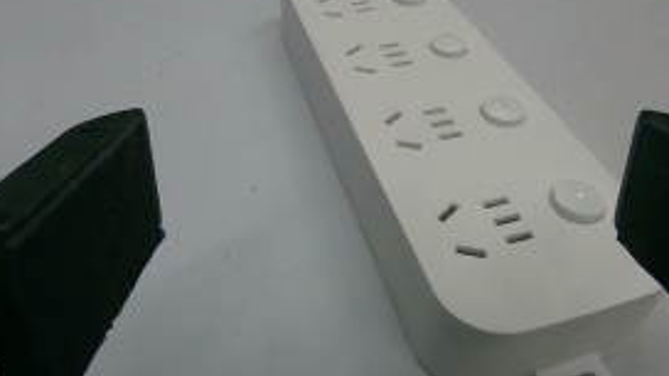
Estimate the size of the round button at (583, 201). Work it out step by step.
Real size: about 1.4 cm
Edges: (552, 201), (603, 201)
Size in pixels = 603 - 552 = 51 px
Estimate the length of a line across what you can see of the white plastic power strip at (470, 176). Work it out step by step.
Real size: about 7.2 cm
Edges: (362, 223), (570, 133)
Size in pixels = sqrt((570 - 362)^2 + (223 - 133)^2) = 227 px
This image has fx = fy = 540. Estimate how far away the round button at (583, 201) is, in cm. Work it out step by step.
Distance from the camera = focal length * real size / size in pixels = 540 * 1.4 / 51 = 14.8 cm
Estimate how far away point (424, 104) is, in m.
0.18
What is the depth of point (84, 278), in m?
0.07
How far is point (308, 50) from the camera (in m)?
0.22
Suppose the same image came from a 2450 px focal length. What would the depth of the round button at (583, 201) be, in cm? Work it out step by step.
Distance from the camera = focal length * real size / size in pixels = 2450 * 1.4 / 51 = 67.3 cm
